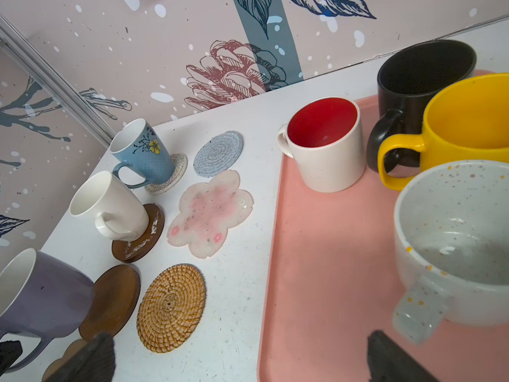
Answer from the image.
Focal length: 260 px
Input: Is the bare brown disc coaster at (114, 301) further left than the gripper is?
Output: yes
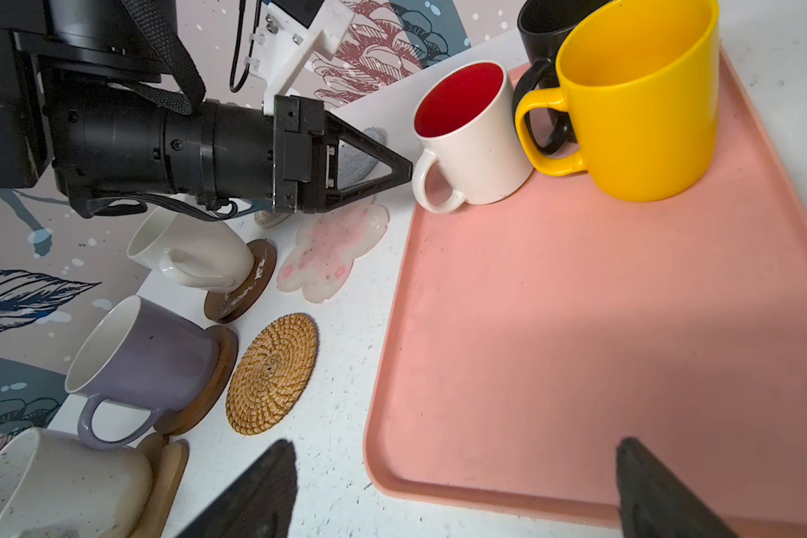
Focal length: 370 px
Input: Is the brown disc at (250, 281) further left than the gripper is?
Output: yes
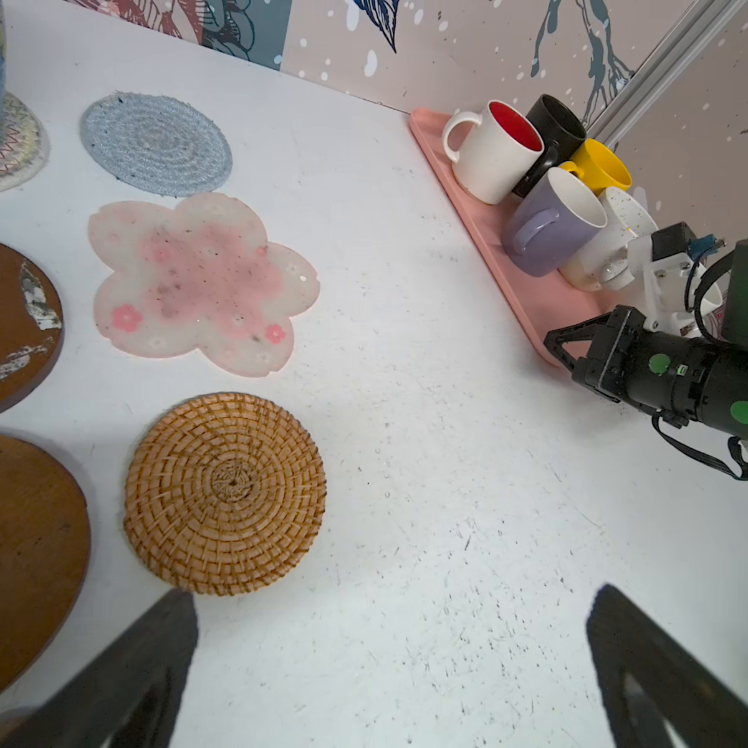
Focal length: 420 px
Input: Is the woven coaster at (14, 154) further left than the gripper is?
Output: yes
